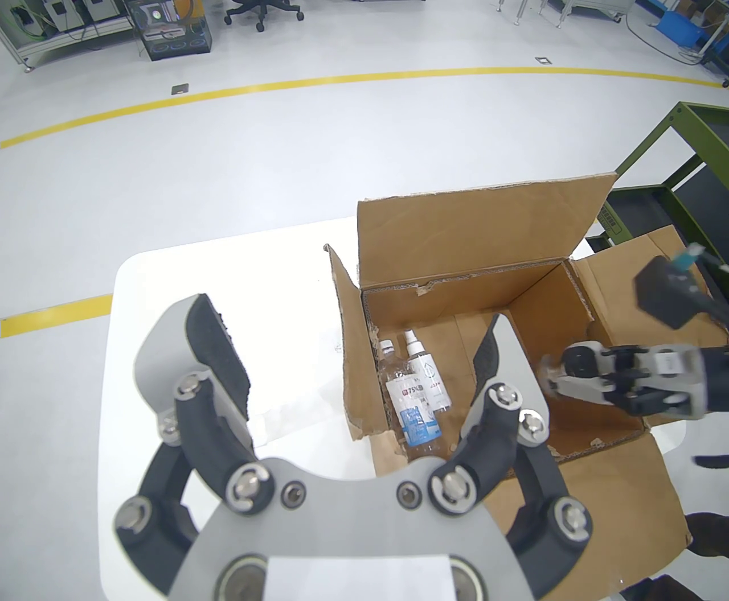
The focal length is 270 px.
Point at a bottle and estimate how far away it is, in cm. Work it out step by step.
Position in the image: (421, 362)
Edges: (406, 330), (444, 411)
Apparent size = √((444 - 406)² + (411 - 330)²) = 89 px
Actual size ≈ 13.8 cm
Depth = focal length · actual size / apparent size = 270 · 13.8 / 89 = 41.9 cm
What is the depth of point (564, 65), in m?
2.162
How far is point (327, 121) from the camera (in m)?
1.679
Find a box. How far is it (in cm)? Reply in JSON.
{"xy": [446, 259], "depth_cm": 33.6}
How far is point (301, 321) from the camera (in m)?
0.494
